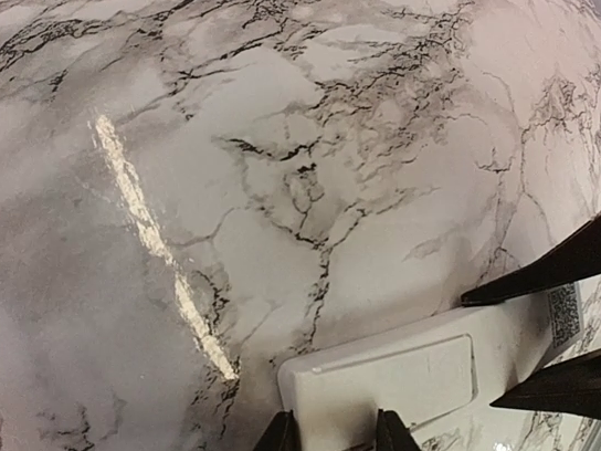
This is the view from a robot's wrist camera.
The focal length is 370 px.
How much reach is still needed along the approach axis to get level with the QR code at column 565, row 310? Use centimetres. approximately 5.5 cm
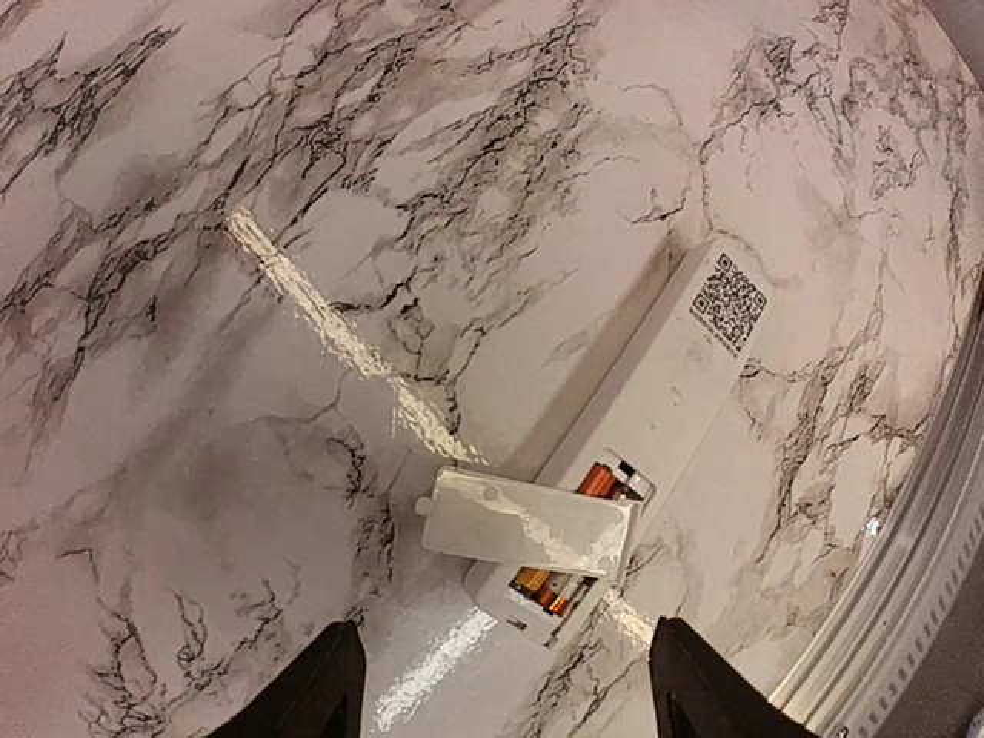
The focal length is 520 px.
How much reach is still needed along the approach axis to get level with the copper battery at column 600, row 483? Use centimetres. approximately 6.3 cm
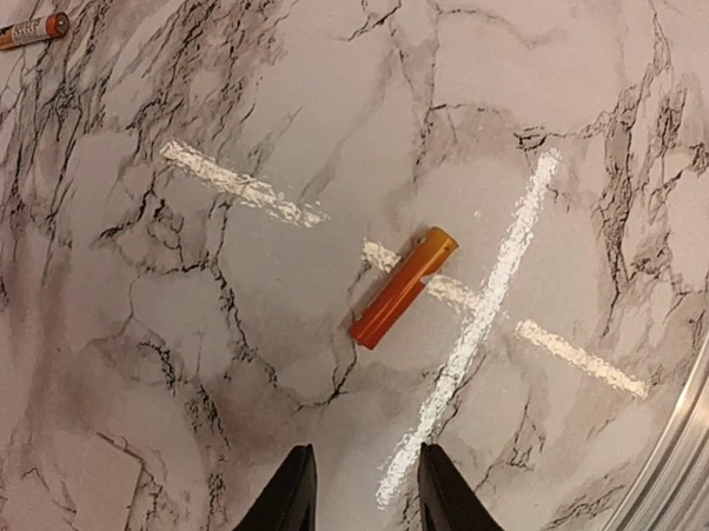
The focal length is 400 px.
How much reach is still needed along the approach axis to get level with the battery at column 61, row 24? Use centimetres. approximately 7.7 cm
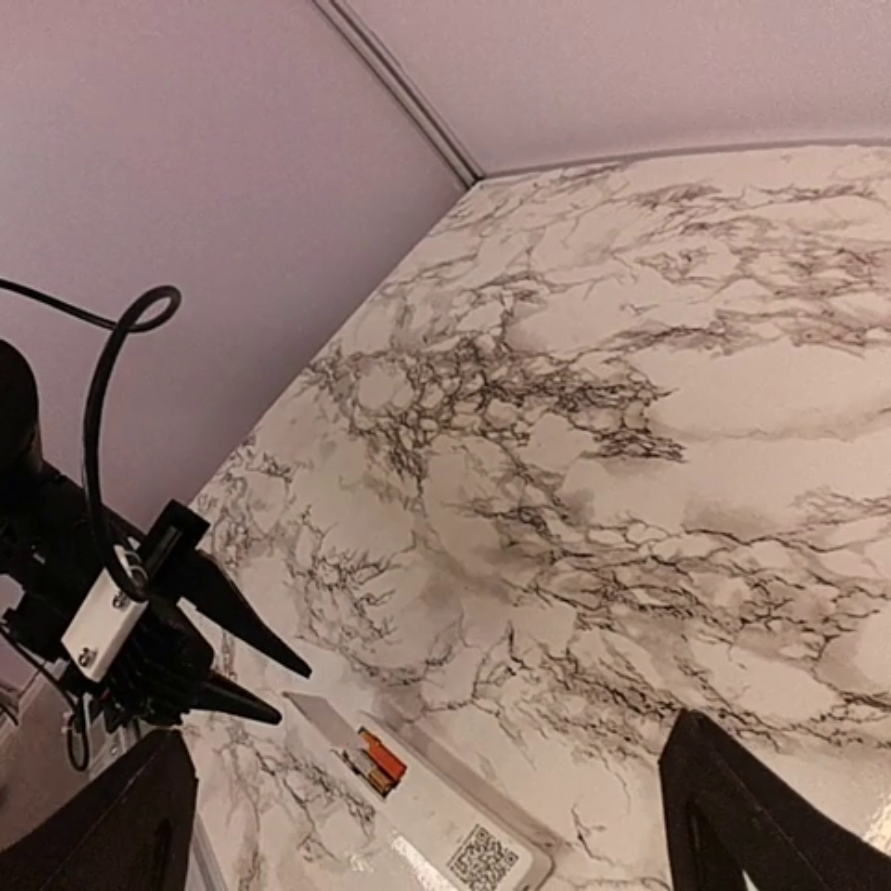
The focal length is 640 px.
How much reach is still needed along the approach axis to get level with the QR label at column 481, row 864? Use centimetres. approximately 6.8 cm
